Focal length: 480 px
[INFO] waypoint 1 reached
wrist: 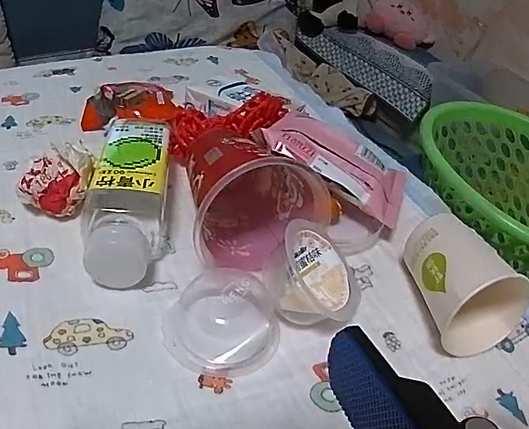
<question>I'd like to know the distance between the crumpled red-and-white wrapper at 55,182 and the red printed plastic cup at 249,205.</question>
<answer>5.9 inches</answer>
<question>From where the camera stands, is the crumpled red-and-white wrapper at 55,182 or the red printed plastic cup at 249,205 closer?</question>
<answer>the crumpled red-and-white wrapper</answer>
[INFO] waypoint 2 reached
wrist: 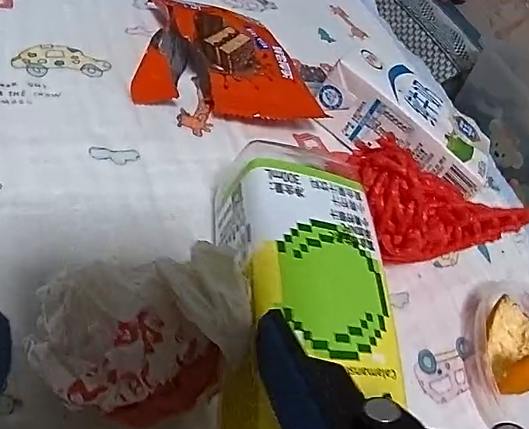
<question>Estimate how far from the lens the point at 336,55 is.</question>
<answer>13.8 inches</answer>
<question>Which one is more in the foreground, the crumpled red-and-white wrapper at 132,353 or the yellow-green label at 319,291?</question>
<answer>the crumpled red-and-white wrapper</answer>
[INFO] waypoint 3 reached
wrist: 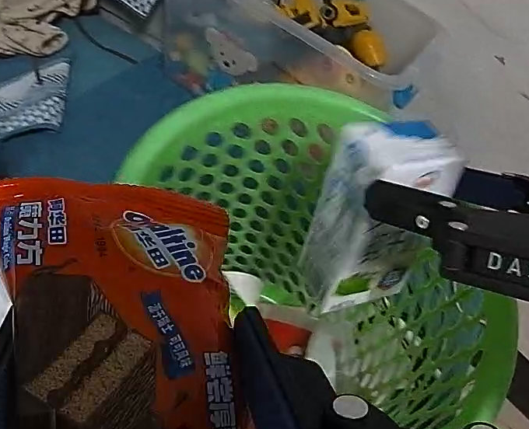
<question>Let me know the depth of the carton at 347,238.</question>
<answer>9.6 inches</answer>
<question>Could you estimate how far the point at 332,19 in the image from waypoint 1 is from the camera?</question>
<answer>54.3 inches</answer>
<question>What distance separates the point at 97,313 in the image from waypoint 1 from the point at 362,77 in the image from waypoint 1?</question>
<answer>46.3 inches</answer>
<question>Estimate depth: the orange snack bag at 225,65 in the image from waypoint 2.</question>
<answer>9.2 inches</answer>
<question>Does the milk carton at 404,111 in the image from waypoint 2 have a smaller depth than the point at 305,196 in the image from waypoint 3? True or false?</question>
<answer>true</answer>
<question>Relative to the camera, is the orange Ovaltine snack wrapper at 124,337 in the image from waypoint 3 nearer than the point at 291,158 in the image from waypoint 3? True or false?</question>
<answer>true</answer>
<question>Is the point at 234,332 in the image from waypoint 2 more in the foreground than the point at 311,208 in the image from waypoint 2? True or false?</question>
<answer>true</answer>
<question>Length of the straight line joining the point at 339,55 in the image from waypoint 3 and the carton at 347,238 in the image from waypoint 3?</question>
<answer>16.4 inches</answer>
